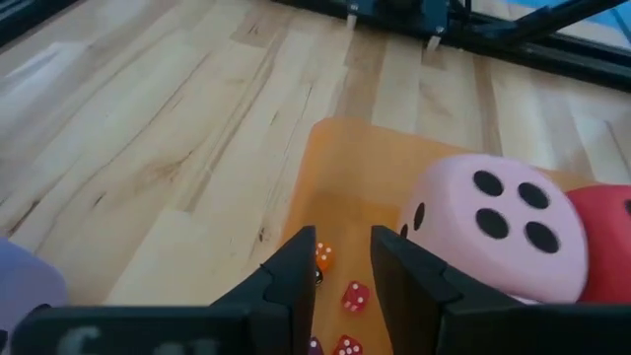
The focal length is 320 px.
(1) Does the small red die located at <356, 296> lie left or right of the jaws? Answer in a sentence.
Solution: Relative to the end effector, the small red die located at <356, 296> falls on the right.
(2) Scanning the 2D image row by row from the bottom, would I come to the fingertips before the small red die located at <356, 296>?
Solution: No.
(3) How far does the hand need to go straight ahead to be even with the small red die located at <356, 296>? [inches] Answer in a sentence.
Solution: The small red die located at <356, 296> lies ahead of the gripper tips, along the gripper axis, by 2.6 in.
